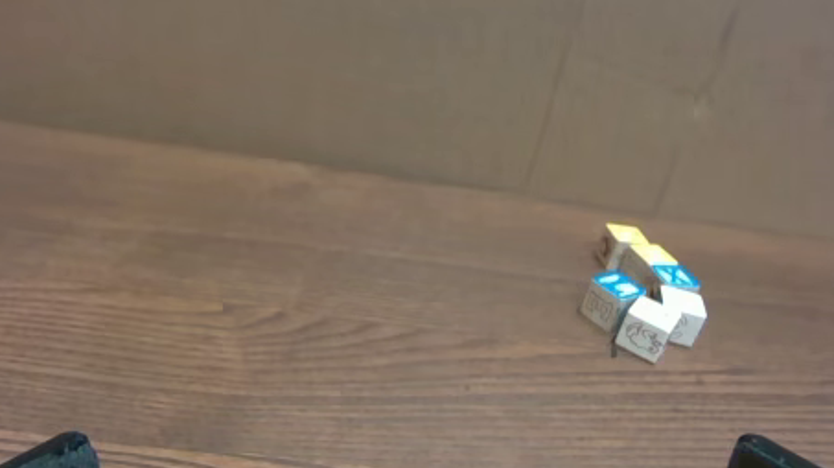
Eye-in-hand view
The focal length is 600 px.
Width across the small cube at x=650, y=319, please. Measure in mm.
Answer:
30 millimeters
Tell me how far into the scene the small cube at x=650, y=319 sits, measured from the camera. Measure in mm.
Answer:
403 millimeters
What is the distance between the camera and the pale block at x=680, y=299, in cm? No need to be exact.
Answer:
43 centimeters
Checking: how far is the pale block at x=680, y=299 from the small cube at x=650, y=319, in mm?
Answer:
42 millimeters
